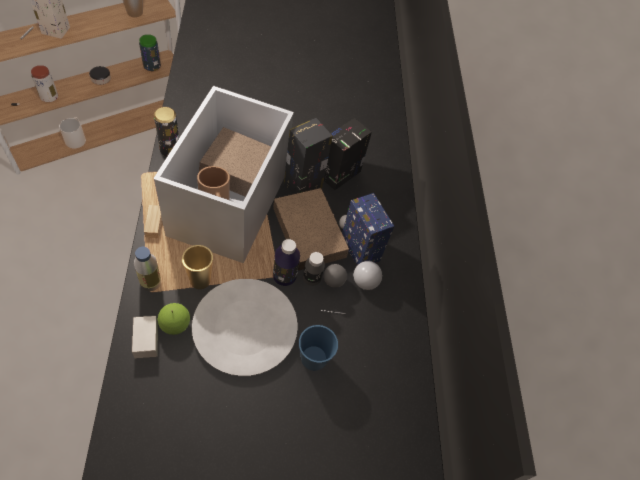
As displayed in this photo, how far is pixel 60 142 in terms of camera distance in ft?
8.608

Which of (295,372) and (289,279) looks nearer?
(295,372)

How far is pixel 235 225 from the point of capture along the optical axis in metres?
1.215

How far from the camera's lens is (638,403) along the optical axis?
2.281m

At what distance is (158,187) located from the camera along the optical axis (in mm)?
1191

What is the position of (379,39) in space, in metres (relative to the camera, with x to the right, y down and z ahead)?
(0.193, -0.651, 1.844)

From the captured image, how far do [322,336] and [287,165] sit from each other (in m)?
0.449

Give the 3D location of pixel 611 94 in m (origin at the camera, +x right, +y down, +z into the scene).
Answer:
(1.694, -0.846, 3.297)

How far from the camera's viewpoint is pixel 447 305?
1.266 m

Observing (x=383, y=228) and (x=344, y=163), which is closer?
(x=383, y=228)

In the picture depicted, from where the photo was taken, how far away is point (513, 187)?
111.04 inches

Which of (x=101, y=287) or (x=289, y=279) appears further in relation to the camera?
(x=101, y=287)

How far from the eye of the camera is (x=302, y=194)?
4.652 ft

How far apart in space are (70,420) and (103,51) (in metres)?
1.925

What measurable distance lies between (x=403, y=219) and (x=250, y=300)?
45.6cm

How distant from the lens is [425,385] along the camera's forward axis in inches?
48.52

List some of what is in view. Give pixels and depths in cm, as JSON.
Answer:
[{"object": "box", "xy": [311, 226], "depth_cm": 137.0}]

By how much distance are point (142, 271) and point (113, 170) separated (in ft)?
5.076
